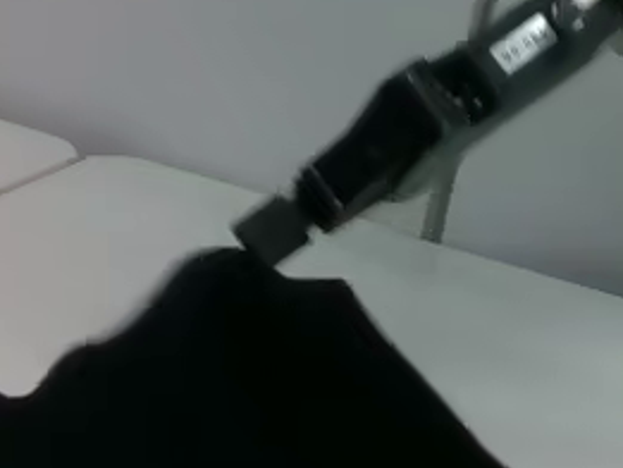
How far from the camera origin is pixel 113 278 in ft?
2.16

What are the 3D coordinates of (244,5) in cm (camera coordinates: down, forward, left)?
(-12.4, 79.3, 3.7)

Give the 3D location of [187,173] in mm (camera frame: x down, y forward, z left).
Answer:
(-34, 822, 69)

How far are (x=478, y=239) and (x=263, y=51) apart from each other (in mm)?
157

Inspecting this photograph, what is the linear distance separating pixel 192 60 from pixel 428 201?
152 millimetres

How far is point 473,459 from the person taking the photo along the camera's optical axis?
0.53 metres

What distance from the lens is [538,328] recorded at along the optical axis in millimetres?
698

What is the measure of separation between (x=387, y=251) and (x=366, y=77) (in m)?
0.10

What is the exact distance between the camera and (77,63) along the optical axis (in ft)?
2.71

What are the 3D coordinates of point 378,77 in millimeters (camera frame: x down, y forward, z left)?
(-85, 785, -36)

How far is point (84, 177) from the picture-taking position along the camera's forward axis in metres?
0.78

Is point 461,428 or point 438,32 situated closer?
point 461,428

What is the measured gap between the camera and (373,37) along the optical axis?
779mm

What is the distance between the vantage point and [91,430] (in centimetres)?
50.3

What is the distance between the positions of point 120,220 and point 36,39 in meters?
0.16

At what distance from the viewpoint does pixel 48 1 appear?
0.82m

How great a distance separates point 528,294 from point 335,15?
0.603 ft

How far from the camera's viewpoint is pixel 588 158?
0.77m

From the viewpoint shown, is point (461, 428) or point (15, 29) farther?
point (15, 29)

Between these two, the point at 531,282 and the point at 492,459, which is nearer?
the point at 492,459

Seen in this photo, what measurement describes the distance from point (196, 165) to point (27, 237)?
161 mm
